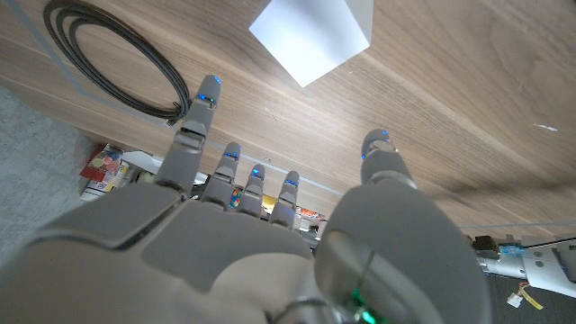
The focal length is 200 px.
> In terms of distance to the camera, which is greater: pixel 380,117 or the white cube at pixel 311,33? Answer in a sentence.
Between pixel 380,117 and the white cube at pixel 311,33, the greater distance from the camera belongs to pixel 380,117.
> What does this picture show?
A grey robot hand with blue-marked fingertips reaches over a wood-grain surface that holds a white block-like object and a coiled dark cord.
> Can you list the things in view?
There is a grey robot hand, a white block-like object, a coiled dark cord, a wood-grain surface, some colourful clutter beyond its edge, and a white mechanical part with loose wires.
